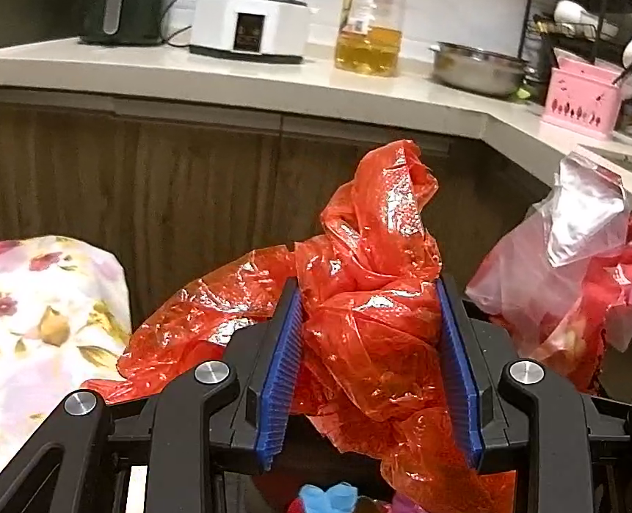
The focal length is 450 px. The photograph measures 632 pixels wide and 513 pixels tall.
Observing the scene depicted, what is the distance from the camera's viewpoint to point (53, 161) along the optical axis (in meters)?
0.72

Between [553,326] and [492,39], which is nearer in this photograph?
[553,326]

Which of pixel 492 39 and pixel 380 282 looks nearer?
pixel 380 282

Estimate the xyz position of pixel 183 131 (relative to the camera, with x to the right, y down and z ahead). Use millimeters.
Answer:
(-225, -201, 706)

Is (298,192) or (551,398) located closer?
(551,398)

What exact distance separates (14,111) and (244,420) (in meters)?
0.85

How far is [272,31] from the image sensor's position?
33.34 inches

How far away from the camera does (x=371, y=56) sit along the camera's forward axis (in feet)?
3.16

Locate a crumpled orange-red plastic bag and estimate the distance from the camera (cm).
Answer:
(369, 300), 11.1 cm

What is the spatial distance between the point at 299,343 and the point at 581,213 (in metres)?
0.10

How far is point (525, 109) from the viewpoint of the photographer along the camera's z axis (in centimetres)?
88.0

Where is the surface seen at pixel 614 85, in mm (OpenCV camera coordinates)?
(548, -299, 645)

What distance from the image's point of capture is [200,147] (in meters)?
0.72

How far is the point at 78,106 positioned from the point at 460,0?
1071 mm

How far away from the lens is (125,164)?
2.382ft

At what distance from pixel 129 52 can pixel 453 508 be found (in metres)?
0.94

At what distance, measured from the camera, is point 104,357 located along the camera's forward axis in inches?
12.78

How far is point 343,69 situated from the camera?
3.235 ft
